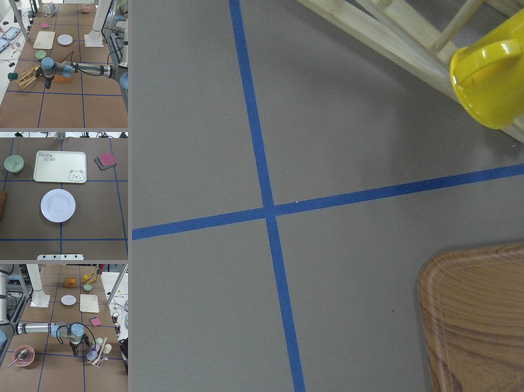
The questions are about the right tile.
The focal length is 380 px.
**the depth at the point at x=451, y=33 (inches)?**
11.5 inches.

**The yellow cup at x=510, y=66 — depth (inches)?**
10.6 inches.

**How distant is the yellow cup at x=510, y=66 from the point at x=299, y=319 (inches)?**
10.6 inches.

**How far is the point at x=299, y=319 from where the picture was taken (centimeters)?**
35.2 centimeters.

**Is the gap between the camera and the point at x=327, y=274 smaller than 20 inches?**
Yep.

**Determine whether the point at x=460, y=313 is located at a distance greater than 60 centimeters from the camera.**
Nope.

